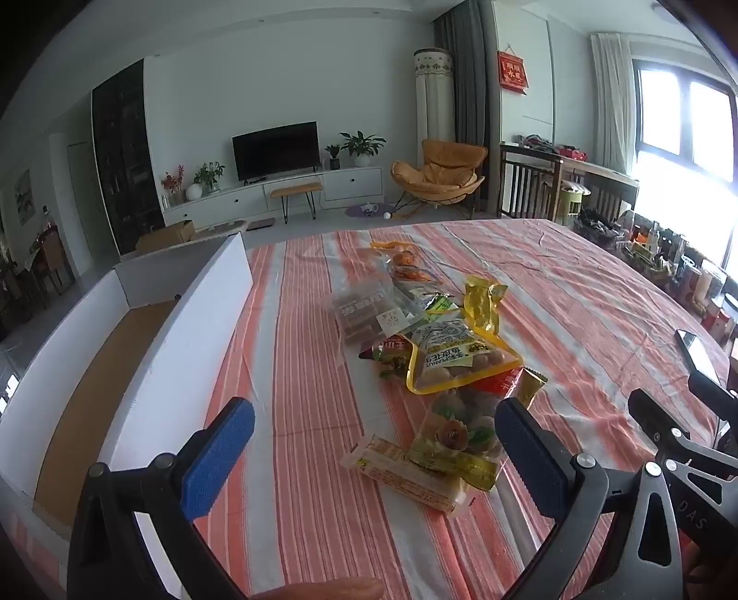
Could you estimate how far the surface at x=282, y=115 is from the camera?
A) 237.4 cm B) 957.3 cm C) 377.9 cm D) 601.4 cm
A)
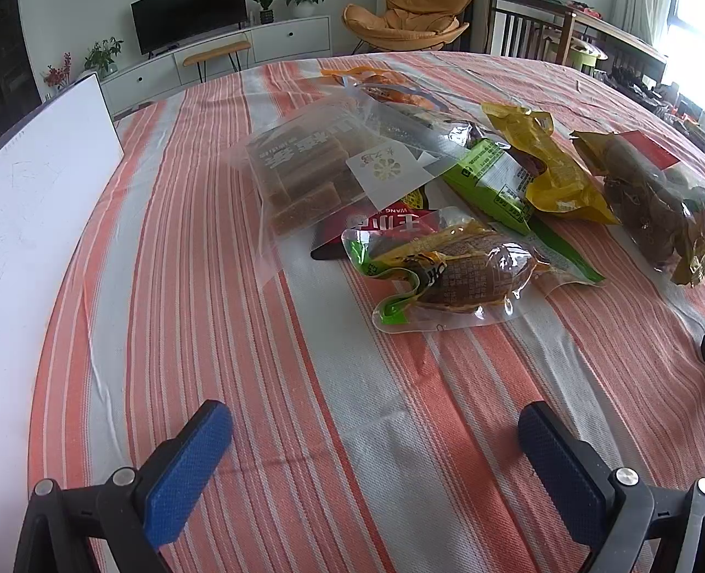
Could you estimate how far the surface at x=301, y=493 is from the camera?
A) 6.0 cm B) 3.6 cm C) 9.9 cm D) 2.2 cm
C)
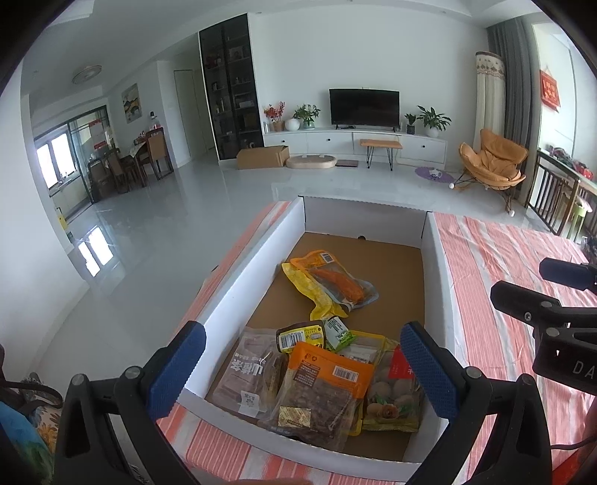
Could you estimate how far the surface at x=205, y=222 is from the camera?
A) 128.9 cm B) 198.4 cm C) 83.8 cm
B)
